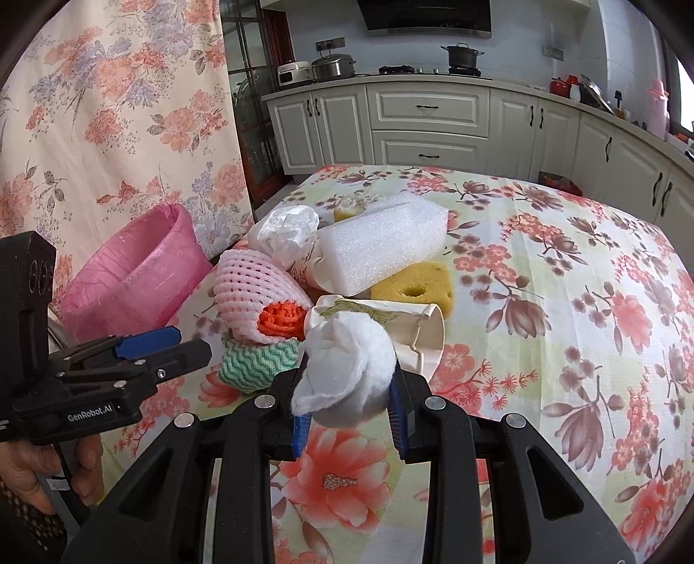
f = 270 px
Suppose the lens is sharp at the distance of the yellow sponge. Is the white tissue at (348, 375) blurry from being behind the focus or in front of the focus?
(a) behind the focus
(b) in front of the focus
b
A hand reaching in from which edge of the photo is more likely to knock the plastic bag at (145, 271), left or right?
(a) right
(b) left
b
